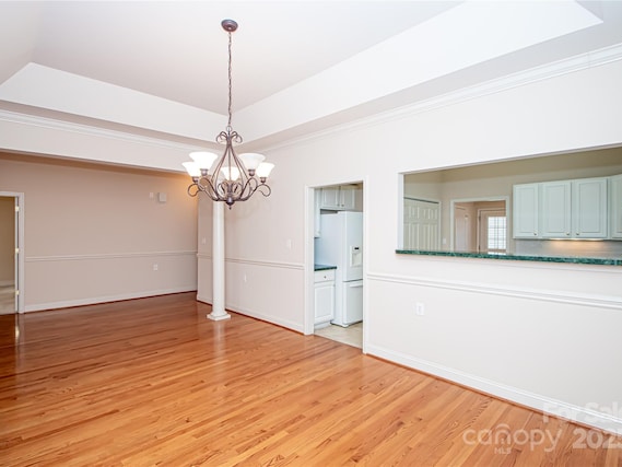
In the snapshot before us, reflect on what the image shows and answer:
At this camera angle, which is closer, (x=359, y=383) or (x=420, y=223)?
(x=359, y=383)

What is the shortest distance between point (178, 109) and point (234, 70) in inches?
55.2

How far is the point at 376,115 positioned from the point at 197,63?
73.4 inches

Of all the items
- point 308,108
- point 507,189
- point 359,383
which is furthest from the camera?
point 507,189

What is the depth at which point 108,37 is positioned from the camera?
2.90 metres

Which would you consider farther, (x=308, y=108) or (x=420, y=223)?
(x=420, y=223)

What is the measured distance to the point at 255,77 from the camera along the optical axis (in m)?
3.67

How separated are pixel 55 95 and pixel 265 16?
2547 millimetres

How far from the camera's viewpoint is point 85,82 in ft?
12.3

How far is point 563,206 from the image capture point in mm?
4766

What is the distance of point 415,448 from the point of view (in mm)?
2253

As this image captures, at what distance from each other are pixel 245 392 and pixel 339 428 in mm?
934

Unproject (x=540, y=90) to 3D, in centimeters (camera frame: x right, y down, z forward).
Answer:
(175, -109, 270)

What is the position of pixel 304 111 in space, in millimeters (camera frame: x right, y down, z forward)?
(-77, -1369, 3909)

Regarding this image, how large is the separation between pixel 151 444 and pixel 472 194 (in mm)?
5785

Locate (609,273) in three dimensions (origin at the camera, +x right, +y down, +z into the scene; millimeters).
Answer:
(2051, 278, 2437)

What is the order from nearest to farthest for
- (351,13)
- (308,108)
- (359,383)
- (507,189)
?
(351,13)
(359,383)
(308,108)
(507,189)

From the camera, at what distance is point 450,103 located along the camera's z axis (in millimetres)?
3165

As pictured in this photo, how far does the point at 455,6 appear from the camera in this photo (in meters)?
2.56

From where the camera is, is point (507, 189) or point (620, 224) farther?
point (507, 189)

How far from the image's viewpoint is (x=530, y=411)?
8.91ft

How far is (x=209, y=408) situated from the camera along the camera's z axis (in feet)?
8.95

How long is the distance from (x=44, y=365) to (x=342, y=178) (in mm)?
3749
